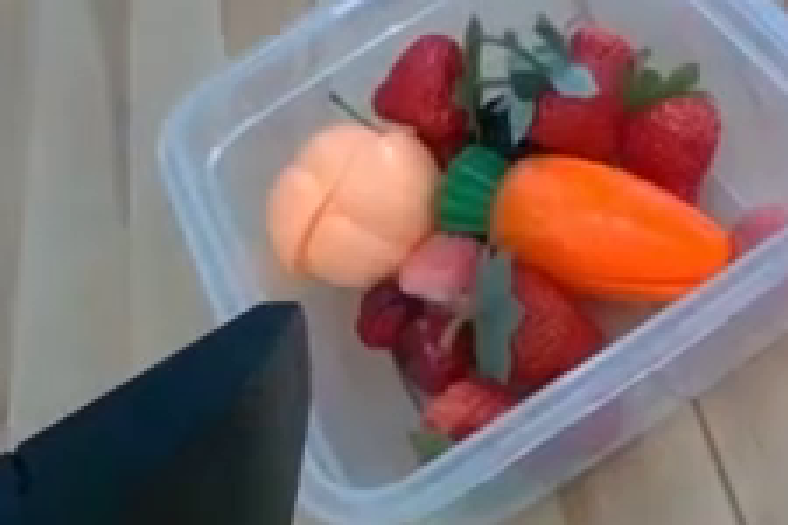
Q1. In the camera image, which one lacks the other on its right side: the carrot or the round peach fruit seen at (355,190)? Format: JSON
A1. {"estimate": "the carrot"}

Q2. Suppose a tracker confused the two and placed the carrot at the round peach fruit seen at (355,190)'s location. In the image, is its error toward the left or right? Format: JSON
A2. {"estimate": "left"}

